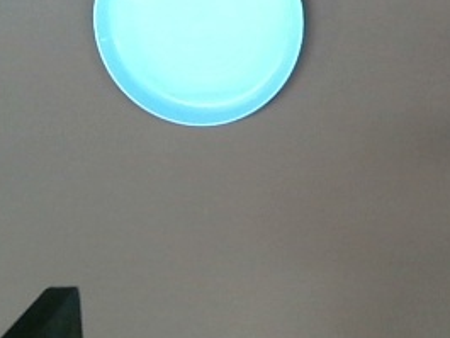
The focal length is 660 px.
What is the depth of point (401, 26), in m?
0.587
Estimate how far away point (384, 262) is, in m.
0.627
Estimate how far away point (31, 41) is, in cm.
60.3
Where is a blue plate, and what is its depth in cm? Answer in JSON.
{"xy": [199, 7], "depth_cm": 58.6}
